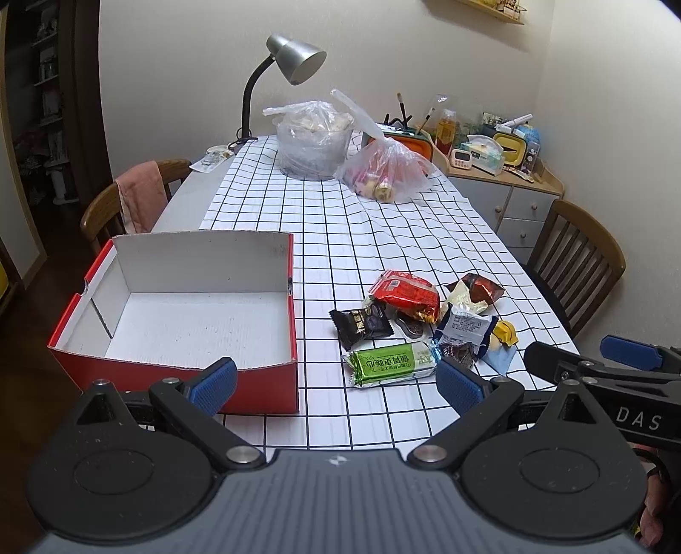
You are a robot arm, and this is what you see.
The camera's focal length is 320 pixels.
What is the true 3D distance from pixel (186, 322) to pixel (427, 306)?

About 34.6 centimetres apart.

the depth at pixel (186, 322)?

I'd estimate 41.7 centimetres.

Please tell me the depth of pixel (427, 306) as seen from the camera.

Looks like 44.1 centimetres.

Find which of pixel (517, 350) and pixel (492, 129) lies farther from the camera.

Pixel (492, 129).

Depth of pixel (472, 137) from the viewer?

Its depth is about 101.4 centimetres.

